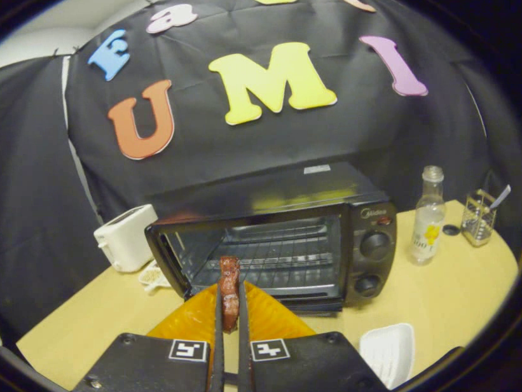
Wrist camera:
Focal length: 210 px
In this image, the depth of point (220, 108) is roughly 576 millimetres.
Relative to the camera, the reddish-brown food strip at pixel (229, 284) sits at a depth of 119 millimetres.
Of point (211, 271) and the black electric oven at pixel (276, 245), the one sitting further away is the black electric oven at pixel (276, 245).
Point (309, 191) is at a depth of 274 millimetres.
